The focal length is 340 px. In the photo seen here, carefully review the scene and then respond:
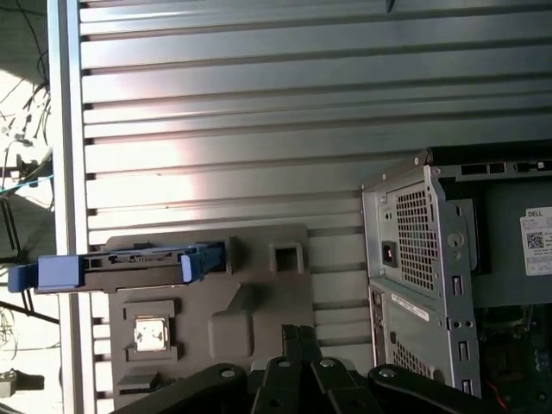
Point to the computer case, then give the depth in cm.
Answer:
(414, 260), 26.8 cm

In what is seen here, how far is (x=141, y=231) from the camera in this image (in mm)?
374

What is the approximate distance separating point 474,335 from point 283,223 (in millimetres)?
212

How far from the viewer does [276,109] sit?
0.380 meters

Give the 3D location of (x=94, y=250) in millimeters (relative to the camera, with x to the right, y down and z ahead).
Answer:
(-201, 43, 375)

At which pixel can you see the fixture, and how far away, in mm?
(199,346), 359 mm

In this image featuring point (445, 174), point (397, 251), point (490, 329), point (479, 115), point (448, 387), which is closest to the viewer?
point (448, 387)

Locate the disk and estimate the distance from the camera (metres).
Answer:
[142,263], 0.218 metres

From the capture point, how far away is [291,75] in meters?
0.382

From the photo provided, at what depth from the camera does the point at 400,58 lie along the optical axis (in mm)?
382

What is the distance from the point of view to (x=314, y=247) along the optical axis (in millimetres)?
373

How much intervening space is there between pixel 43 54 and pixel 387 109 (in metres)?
1.352

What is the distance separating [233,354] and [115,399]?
22.4cm

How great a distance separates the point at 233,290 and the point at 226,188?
0.110m

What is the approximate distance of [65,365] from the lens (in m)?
0.365

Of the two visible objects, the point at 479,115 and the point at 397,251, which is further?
the point at 479,115

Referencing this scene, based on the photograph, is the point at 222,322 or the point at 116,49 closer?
the point at 222,322

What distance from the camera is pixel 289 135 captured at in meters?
0.379

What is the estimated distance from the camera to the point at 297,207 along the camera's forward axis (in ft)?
1.229

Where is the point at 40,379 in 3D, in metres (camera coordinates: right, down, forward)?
(-0.823, 0.589, 1.181)
